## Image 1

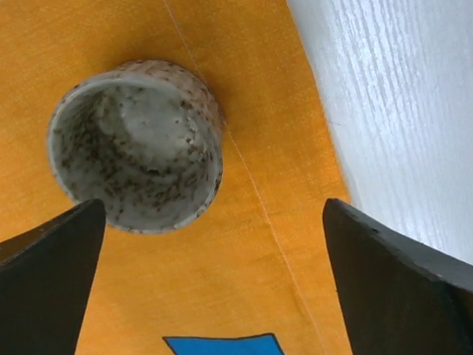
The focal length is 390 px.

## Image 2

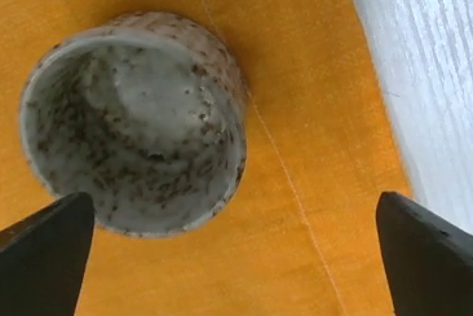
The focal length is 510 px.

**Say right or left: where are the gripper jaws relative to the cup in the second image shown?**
right

